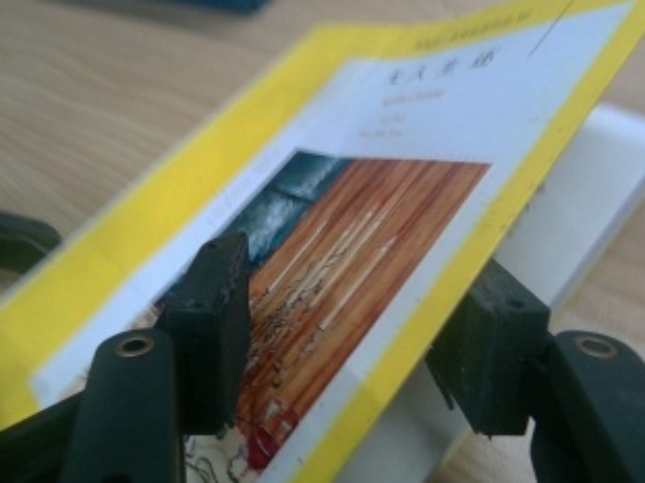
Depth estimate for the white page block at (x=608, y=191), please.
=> roughly 6 in
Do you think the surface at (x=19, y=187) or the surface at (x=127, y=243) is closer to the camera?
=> the surface at (x=127, y=243)
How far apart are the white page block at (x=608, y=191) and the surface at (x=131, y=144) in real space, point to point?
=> roughly 8 in
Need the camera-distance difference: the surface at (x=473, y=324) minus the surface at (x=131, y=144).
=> roughly -5 in
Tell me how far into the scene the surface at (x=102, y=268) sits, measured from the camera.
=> roughly 6 in
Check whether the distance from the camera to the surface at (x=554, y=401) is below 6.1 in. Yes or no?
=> yes
